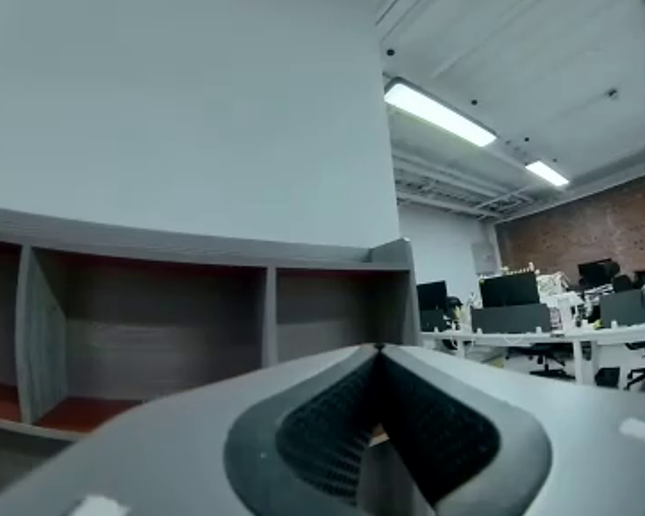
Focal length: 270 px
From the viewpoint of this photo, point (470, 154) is 9.5 feet away.
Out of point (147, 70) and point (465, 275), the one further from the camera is point (465, 275).
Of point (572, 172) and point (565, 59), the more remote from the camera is point (572, 172).
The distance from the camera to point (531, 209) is 13.6 feet.
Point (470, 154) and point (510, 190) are 5.5 feet apart.
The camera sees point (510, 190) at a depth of 12.6 feet.
